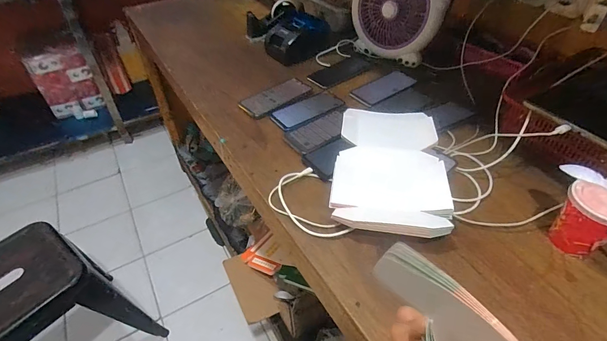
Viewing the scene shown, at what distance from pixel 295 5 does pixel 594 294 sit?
0.94 m

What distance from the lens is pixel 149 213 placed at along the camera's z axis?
1.49 m

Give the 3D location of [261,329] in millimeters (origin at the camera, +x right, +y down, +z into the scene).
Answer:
(-141, 531, 1127)

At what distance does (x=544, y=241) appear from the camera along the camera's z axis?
480mm

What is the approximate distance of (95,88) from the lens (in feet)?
5.50

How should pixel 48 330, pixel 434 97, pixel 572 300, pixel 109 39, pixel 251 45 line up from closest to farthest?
1. pixel 572 300
2. pixel 434 97
3. pixel 251 45
4. pixel 48 330
5. pixel 109 39

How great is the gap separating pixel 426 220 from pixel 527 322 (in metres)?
0.16

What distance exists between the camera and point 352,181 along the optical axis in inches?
21.69

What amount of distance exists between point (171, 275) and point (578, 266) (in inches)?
49.76

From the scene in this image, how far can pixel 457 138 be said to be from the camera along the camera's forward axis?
0.64 m

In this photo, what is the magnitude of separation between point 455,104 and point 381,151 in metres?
0.25

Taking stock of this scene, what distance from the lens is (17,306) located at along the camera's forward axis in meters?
0.78

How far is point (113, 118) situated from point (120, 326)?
967 mm

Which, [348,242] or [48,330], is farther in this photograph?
[48,330]

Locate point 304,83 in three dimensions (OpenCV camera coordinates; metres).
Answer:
(0.003, -0.203, 0.786)

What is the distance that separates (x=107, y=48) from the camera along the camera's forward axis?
157.7cm

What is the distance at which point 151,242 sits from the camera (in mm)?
1417

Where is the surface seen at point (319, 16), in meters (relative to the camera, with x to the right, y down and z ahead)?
(0.046, -0.458, 1.005)

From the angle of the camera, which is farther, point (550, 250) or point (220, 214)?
point (220, 214)

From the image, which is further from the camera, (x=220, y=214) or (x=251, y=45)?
(x=220, y=214)

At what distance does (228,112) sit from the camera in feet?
2.40

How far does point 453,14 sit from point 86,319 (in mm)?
1444

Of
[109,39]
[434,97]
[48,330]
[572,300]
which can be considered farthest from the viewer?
[109,39]
